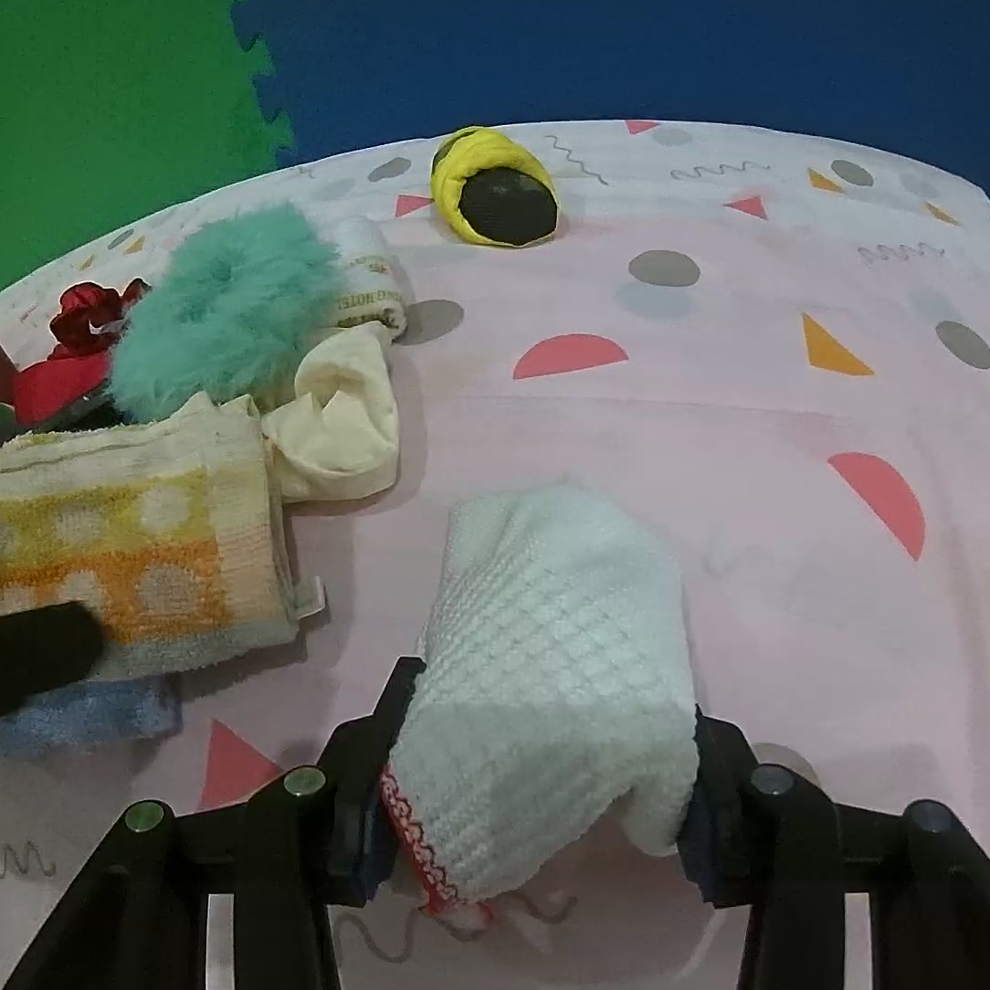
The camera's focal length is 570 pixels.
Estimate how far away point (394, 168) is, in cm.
31.5
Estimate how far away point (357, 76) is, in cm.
30.7
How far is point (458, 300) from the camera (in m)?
0.217
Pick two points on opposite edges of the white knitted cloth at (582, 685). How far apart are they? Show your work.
True size ≈ 4.9 cm
Edge pixels: (408, 708), (691, 671)
Size in pixels = √((691 − 408)² + (708 − 671)²) = 285 px
